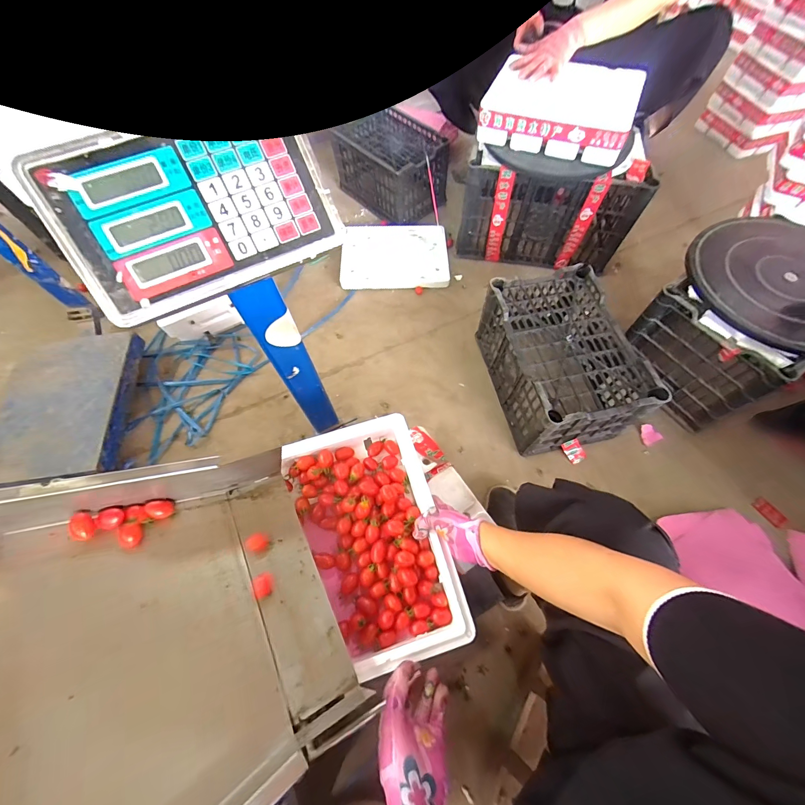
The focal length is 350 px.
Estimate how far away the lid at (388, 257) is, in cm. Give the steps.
Opposite edges: (340, 258), (448, 256)
Physical span ≈ 35.9 cm
Span in the image = √((448 - 340)² + (258 - 256)²) = 108 px
Distance = focal length × physical span / span in the image = 350 × 35.9 / 108 = 116.3 cm
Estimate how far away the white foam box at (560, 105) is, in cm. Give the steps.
Opposite edges: (479, 103), (634, 122)
Physical span ≈ 38.6 cm
Span in the image = √((634 - 479)² + (122 - 103)²) = 156 px
Distance = focal length × physical span / span in the image = 350 × 38.6 / 156 = 86.6 cm
